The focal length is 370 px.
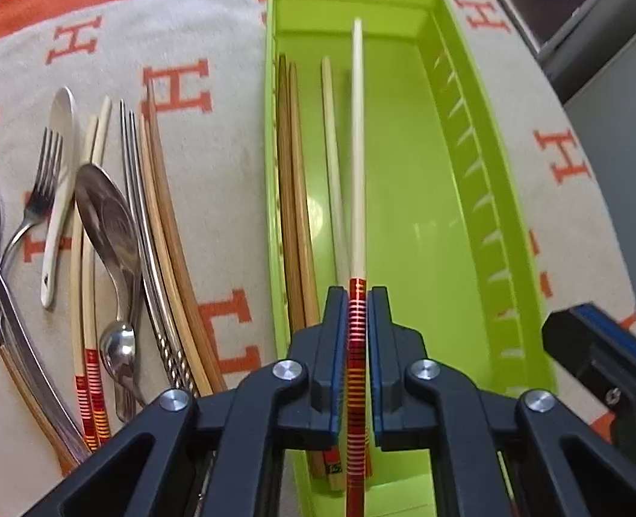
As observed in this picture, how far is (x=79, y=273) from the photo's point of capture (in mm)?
171

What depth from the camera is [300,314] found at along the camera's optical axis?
0.17 metres

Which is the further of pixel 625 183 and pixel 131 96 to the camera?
pixel 625 183

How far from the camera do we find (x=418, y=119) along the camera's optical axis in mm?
213

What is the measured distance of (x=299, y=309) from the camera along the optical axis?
0.17 m

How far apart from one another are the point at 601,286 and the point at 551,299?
5.2 cm

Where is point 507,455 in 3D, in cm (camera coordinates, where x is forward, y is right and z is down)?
(6.5, 3.9, 4.5)

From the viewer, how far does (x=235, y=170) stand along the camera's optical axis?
195 mm

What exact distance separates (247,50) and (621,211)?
2.016ft

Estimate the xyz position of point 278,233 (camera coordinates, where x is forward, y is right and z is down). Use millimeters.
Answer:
(143, -15, -9)

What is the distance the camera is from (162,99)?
0.20 meters

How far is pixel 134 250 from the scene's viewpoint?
0.521 ft

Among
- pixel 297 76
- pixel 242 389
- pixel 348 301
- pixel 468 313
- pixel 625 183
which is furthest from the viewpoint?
pixel 625 183

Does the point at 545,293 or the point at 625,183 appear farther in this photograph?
the point at 625,183

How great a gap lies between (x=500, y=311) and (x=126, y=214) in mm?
186

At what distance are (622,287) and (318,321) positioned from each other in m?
0.22

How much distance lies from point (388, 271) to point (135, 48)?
22.4 centimetres

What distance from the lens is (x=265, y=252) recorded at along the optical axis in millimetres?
187

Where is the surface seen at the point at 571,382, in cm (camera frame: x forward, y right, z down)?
(18.3, 15.3, 8.5)

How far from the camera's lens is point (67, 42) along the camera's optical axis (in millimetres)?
201

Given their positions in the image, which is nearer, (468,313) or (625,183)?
(468,313)

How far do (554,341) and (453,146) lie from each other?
0.14 m

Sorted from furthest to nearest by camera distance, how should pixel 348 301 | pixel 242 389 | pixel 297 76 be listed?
pixel 297 76, pixel 348 301, pixel 242 389
